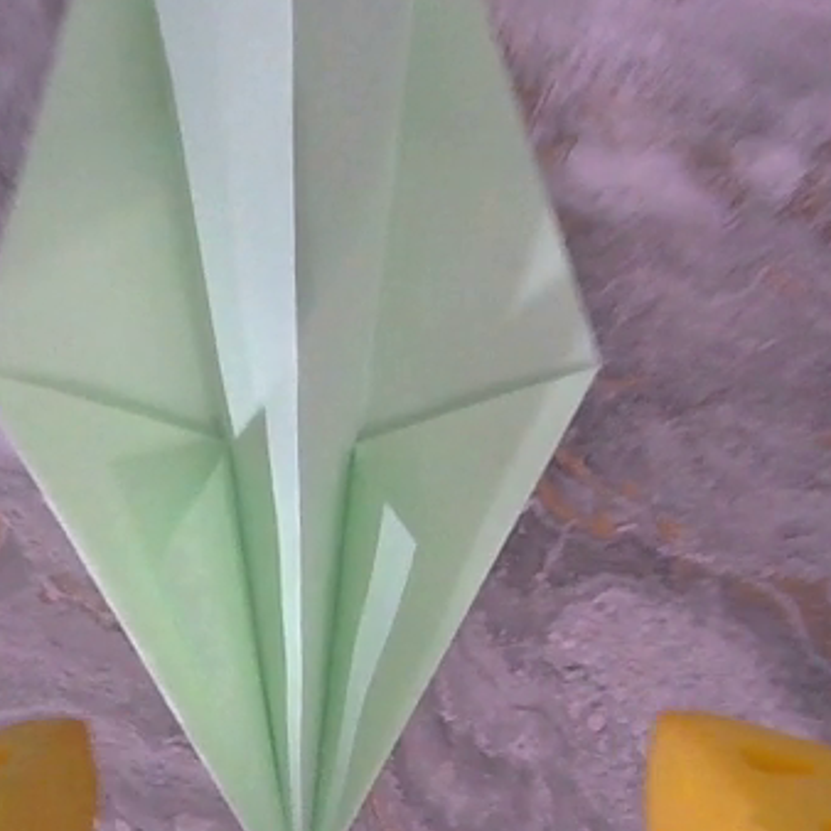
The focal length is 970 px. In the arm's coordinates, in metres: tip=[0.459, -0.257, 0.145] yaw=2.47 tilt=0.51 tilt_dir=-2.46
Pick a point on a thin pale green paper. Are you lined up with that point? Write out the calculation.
Thin pale green paper: at (283, 357)
Spot straight below the gripper: (309, 609)
Offset right in the image ≈ -0.005 m
Offset up in the image ≈ 0.048 m
Image right, in the arm's axes = (cos(yaw), sin(yaw)) = (cos(2.47), sin(2.47)) = (-0.783, 0.622)
Image up, in the arm's axes = (-sin(yaw), cos(yaw)) = (-0.622, -0.783)
Move = offset right × image right + offset up × image up = -0.005 × (-0.783, 0.622) + 0.048 × (-0.622, -0.783) = (-0.026, -0.041) m
Goal = tip + move = (0.459, -0.257) + (-0.026, -0.041) = (0.433, -0.298) m
Distance to move = √((-0.026)² + (-0.041)²) = 0.049 m
Lined up (within 0.02 m)? 0.049 ≥ 0.02, so no
